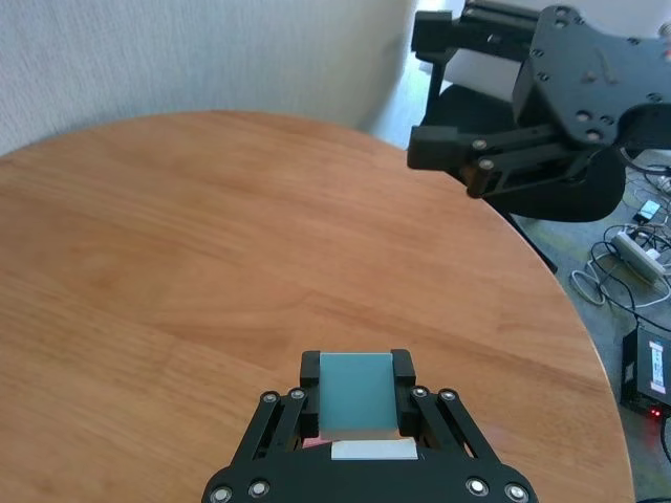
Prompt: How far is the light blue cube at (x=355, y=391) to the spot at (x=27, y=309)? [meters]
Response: 0.274

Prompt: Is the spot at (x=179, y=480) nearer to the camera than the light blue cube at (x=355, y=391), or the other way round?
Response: light blue cube at (x=355, y=391)

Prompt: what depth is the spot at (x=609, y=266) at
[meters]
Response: 1.452

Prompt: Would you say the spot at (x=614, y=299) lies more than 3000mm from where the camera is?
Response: No

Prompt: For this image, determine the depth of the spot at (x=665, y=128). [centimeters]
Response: 16.6

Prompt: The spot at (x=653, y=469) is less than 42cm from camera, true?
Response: No

